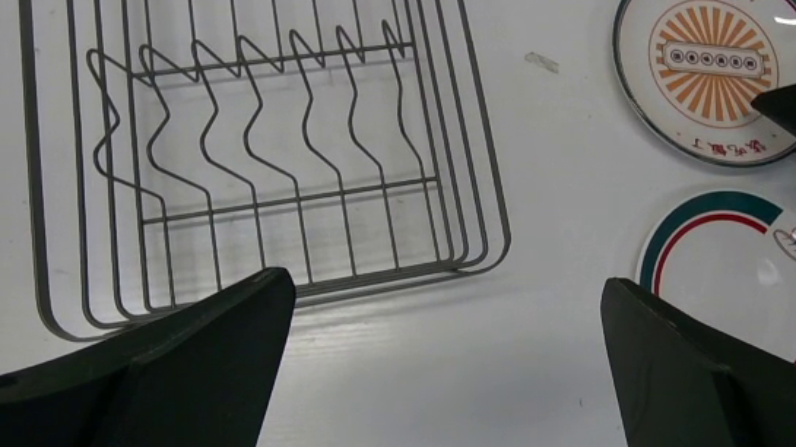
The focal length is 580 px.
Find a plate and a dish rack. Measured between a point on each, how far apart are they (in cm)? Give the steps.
Plate: pixel (712, 32), depth ~ 51.3 cm
Dish rack: pixel (254, 94), depth ~ 43.8 cm
Gap in the image plane ~ 39.0 cm
Depth gap = 51.3 - 43.8 = 7.5 cm
Straight-line distance = sqrt(gap in the image plane**2 + depth gap**2) = sqrt(39.0**2 + 7.5**2) = 39.7 cm
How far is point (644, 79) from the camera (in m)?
0.492
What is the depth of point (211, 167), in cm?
42.1
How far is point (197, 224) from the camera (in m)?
0.411
